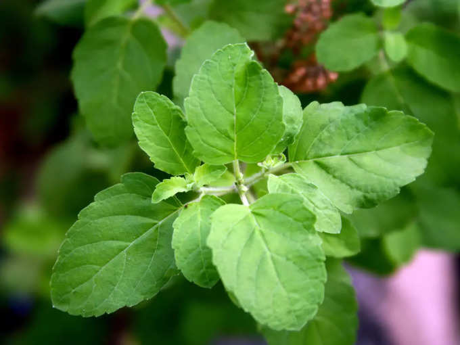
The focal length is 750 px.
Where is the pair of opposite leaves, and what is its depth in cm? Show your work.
Position in the image: (238, 234)
Edge pixels: (51, 283), (411, 118)
Span in pixels = sqrt((411 - 51)^2 + (283 - 118)^2) = 396 px
Actual span ≈ 11.3 cm
Depth = focal length * actual span / span in pixels = 750 * 11.3 / 396 = 21.4 cm
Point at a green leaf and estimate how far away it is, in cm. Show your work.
Position in the image: (116, 250)
Edge pixels: (71, 314), (157, 181)
Span in pixels = sqrt((157 - 71)^2 + (314 - 181)^2) = 158 px
Actual span ≈ 4.5 cm
Depth = focal length * actual span / span in pixels = 750 * 4.5 / 158 = 21.4 cm
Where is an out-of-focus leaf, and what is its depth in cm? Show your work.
Position in the image: (348, 42)
Edge pixels: (318, 61), (375, 26)
Span in pixels = sqrt((375 - 318)^2 + (61 - 26)^2) = 67 px
Actual span ≈ 2.3 cm
Depth = focal length * actual span / span in pixels = 750 * 2.3 / 67 = 25.7 cm
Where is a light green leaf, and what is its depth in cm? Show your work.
Position in the image: (359, 152)
Edge pixels: (290, 149), (428, 155)
Span in pixels = sqrt((428 - 290)^2 + (155 - 149)^2) = 138 px
Actual span ≈ 4.0 cm
Depth = focal length * actual span / span in pixels = 750 * 4.0 / 138 = 21.7 cm
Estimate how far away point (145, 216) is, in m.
0.219
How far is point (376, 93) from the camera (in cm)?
26.4
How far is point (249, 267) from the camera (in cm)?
19.5
